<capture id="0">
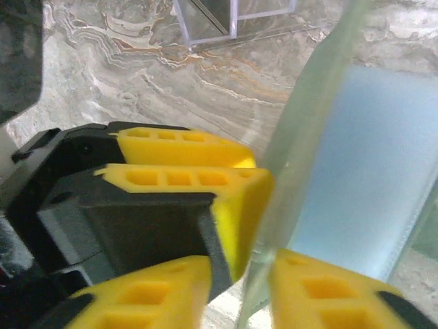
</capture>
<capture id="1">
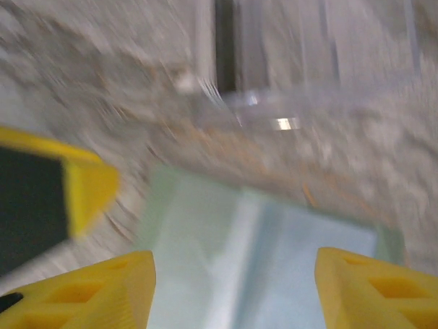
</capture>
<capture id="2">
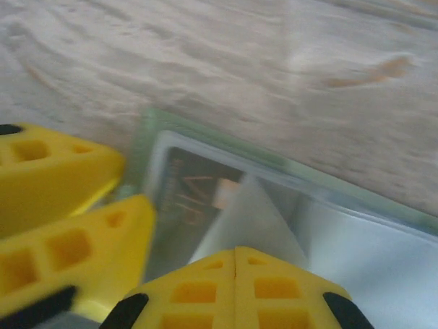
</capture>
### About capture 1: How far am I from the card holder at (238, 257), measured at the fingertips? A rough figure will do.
I'd put it at 92 mm.

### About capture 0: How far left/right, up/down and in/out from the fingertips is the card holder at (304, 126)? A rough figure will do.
That's 35 mm right, 26 mm up and 62 mm forward.

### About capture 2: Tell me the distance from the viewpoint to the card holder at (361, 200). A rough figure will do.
Approximately 91 mm.

